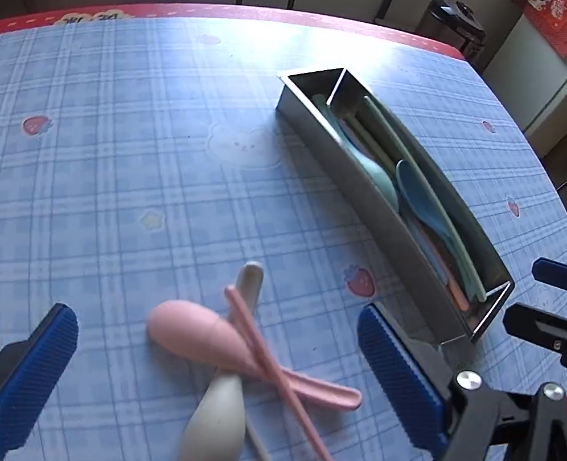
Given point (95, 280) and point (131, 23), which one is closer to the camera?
point (95, 280)

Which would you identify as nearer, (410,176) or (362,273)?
(362,273)

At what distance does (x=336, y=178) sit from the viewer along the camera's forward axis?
312 millimetres

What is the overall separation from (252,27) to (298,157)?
0.757 feet

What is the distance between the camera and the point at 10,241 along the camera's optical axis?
197 millimetres

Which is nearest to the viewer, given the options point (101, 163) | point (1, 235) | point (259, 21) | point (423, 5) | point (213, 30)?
point (1, 235)

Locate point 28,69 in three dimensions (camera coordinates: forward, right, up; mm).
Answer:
(271, -265, 173)

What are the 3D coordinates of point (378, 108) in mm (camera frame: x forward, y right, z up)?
(340, 102, 123)

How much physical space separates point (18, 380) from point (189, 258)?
181 millimetres

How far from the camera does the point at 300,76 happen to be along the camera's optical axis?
0.322m

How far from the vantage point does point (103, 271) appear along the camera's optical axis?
0.705 feet

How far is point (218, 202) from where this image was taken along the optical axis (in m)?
0.270

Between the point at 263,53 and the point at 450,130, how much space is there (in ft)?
0.902

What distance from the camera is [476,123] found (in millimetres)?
484

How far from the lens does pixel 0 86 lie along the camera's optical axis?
0.820ft

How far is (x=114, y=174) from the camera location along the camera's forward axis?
9.88 inches

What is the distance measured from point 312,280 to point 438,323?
116 millimetres

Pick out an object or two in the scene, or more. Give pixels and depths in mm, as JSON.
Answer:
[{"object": "counter", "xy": [48, 198], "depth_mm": 222}]
